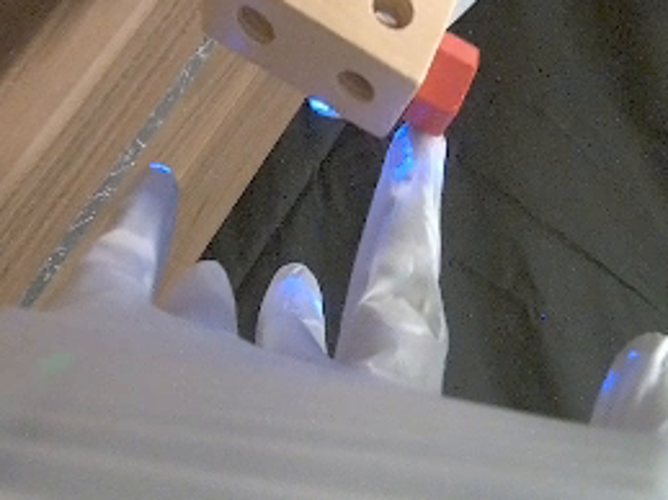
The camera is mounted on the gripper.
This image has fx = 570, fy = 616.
Prompt: distance from camera to point (656, 45)?
A) 46.4 centimeters
B) 70.4 centimeters
Response: B

Prompt: Is point (78, 114) nearer to the point the photo was taken from than the block located at (326, 11)?
A) No
B) Yes
Response: A

Prompt: i need the depth for point (96, 166)
A) 128.6 centimeters
B) 64.6 centimeters
C) 255.9 centimeters
D) 32.5 centimeters
Response: D

